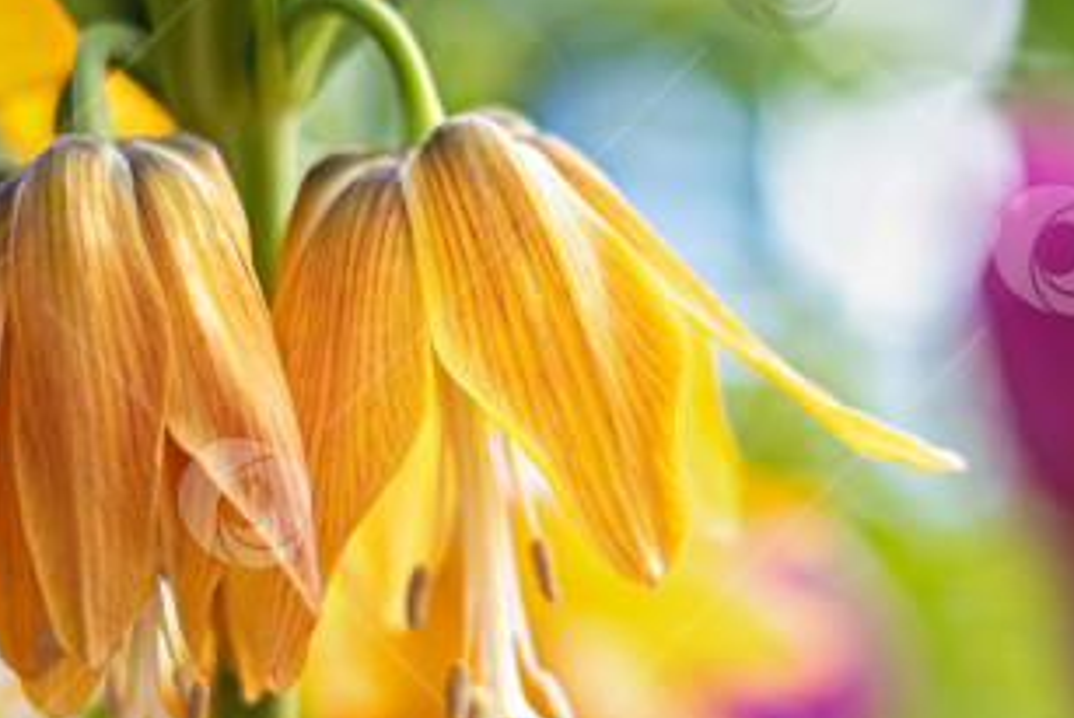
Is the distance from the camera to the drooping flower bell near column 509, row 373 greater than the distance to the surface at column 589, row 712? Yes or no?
No.
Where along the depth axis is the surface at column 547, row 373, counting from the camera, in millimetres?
376
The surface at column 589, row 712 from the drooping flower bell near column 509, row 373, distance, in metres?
0.237
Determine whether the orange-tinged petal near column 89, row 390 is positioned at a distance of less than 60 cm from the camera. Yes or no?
Yes.
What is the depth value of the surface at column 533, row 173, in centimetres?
38.0
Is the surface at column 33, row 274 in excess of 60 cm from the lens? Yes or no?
No.
